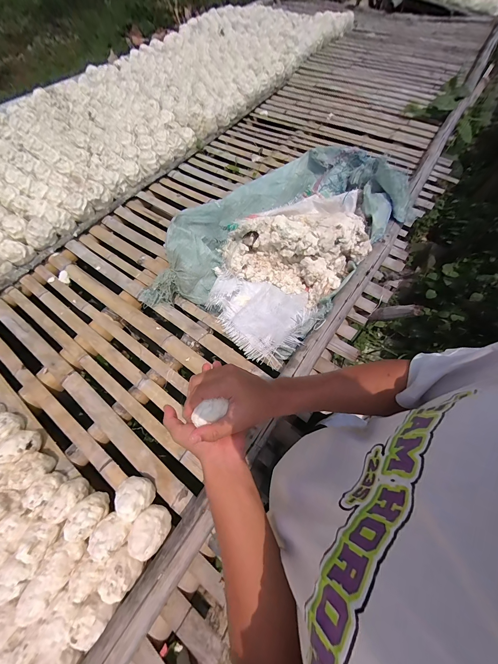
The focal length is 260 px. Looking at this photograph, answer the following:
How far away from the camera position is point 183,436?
13.81 inches

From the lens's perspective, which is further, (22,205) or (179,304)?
(22,205)

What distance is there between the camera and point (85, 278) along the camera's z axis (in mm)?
870

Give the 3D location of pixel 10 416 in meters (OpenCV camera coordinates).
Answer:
(-0.557, 0.197, 0.608)

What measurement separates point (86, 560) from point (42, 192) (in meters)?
1.19

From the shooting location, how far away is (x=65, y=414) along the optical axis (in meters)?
0.64

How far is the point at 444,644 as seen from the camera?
4.75 inches

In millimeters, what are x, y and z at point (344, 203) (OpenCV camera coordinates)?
(323, -436, 882)

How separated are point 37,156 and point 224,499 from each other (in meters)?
1.53

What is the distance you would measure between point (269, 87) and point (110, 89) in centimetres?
89.7

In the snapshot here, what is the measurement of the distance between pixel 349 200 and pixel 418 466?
887 mm

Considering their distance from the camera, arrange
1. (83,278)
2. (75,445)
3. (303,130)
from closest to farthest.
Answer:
1. (75,445)
2. (83,278)
3. (303,130)

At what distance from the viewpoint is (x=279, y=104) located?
1497 mm

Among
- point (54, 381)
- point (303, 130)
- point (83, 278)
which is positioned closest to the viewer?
point (54, 381)

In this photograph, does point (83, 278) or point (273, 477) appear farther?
point (83, 278)

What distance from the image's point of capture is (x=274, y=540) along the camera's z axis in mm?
321

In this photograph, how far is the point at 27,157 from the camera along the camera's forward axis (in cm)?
112.2

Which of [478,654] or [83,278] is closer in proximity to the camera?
[478,654]

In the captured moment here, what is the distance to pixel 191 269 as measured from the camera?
75.7 centimetres

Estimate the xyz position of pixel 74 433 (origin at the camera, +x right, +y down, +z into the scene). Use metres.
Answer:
(-0.418, 0.242, 0.621)

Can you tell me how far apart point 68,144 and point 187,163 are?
0.53m

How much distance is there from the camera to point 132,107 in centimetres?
133.5

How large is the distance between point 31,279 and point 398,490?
1.14 metres
